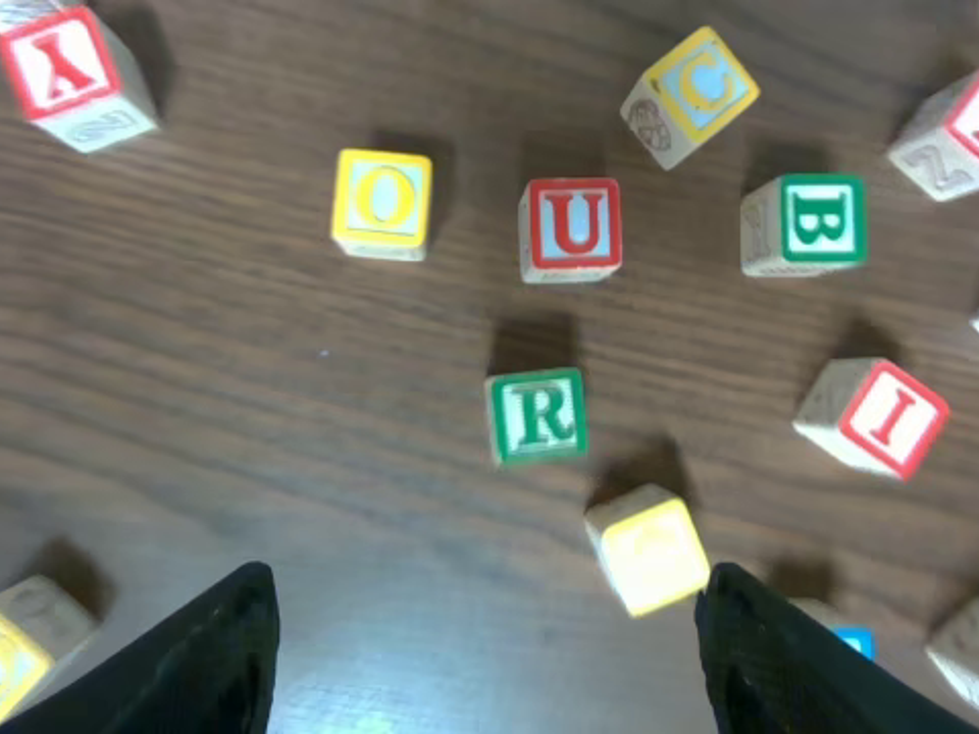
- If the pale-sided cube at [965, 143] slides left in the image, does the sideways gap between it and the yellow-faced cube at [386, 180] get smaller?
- yes
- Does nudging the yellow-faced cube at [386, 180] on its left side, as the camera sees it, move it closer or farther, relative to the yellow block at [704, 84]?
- closer
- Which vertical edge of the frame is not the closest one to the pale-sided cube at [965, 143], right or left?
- left
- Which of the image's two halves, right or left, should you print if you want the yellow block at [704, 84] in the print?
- right
